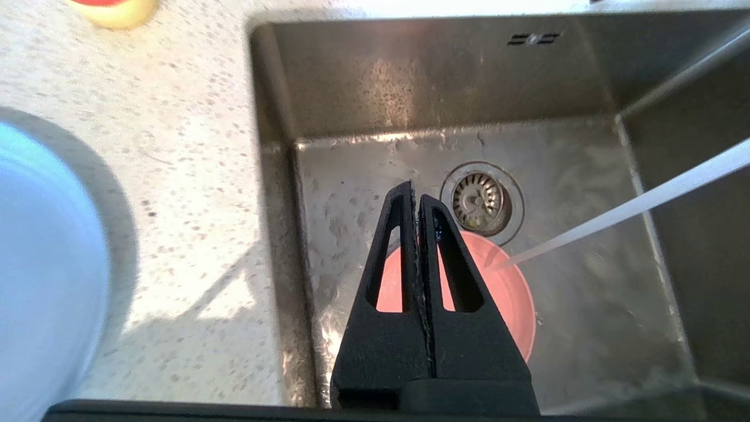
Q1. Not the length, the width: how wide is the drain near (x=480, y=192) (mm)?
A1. The drain near (x=480, y=192): about 114 millimetres.

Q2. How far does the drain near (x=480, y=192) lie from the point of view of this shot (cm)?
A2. Depth: 50.7 centimetres.

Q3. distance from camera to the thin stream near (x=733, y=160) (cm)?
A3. About 19.1 centimetres.

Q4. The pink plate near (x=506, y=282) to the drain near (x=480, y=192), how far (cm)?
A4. Approximately 12.1 centimetres.

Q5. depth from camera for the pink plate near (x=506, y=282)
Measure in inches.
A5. I'd estimate 18.5 inches.

